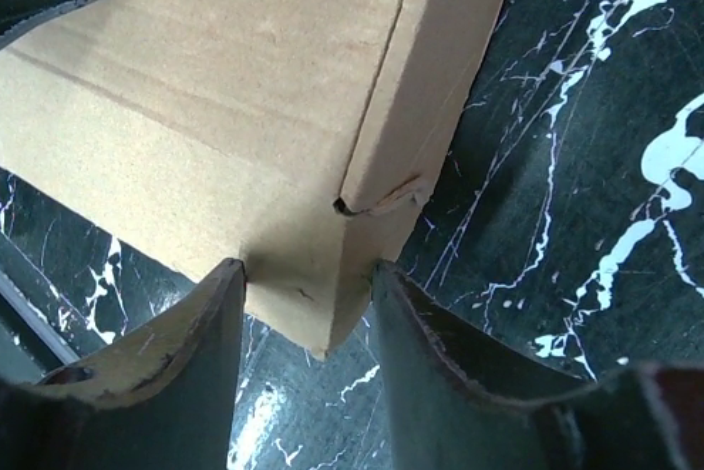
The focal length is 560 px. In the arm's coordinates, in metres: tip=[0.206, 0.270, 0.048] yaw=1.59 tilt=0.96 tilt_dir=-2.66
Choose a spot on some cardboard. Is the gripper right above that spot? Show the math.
Cardboard: at (252, 107)
Going straight down, the gripper lands at: (310, 275)
Offset right in the picture ≈ -0.003 m
Offset up in the picture ≈ 0.042 m
Picture right, in the arm's axes = (cos(yaw), sin(yaw)) = (cos(1.59), sin(1.59)) = (-0.019, 1.000)
Picture up, in the arm's axes = (-sin(yaw), cos(yaw)) = (-1.000, -0.019)
Move = offset right × picture right + offset up × picture up = -0.003 × (-0.019, 1.000) + 0.042 × (-1.000, -0.019) = (-0.042, -0.004) m
Target = tip + move = (0.206, 0.270) + (-0.042, -0.004) = (0.164, 0.266) m
Length of the move = √((-0.042)² + (-0.004)²) = 0.042 m
Lined up (within 0.02 m)? 0.042 ≥ 0.02, so no
